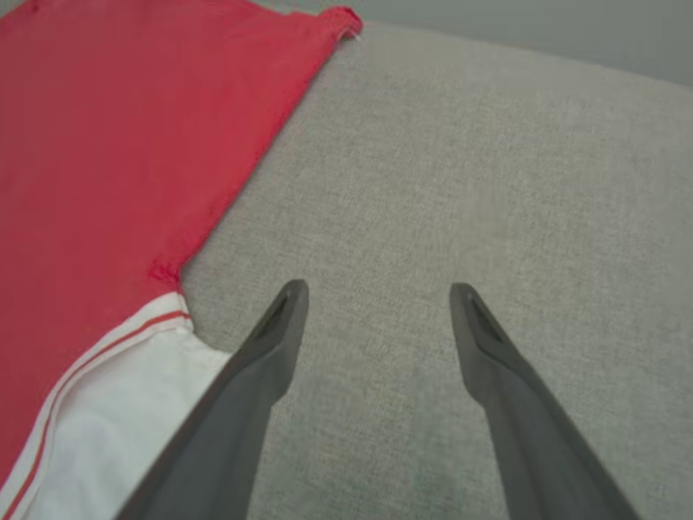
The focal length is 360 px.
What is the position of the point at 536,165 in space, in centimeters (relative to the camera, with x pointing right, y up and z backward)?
(11.9, 6.0, -22.1)

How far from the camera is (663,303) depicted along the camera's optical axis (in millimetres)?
178

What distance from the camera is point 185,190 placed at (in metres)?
0.217

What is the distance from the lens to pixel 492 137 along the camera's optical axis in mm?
233

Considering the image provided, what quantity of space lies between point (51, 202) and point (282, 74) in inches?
6.75

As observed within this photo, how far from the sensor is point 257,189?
216 millimetres

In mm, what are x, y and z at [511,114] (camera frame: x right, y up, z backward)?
(114, 101, -244)

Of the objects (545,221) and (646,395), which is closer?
(646,395)

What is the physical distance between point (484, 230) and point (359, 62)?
0.171 meters

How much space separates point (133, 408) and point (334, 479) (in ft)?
0.307

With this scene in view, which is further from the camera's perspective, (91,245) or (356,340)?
(91,245)

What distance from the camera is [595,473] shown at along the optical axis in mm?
52

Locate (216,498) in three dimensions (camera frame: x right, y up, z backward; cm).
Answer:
(-2.1, -3.8, -5.8)

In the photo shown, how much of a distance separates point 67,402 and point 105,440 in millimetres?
28

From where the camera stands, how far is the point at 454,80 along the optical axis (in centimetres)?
26.4

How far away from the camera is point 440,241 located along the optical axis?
19.6 centimetres

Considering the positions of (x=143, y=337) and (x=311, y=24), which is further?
(x=311, y=24)

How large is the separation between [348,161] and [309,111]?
5.3 centimetres

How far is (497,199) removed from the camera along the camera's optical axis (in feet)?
0.683

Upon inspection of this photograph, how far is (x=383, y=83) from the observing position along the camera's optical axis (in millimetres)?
263

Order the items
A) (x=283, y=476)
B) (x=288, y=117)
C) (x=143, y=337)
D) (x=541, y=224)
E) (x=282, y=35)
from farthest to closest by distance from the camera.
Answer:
(x=282, y=35) → (x=288, y=117) → (x=541, y=224) → (x=143, y=337) → (x=283, y=476)

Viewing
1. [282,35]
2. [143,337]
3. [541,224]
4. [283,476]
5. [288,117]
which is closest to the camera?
[283,476]
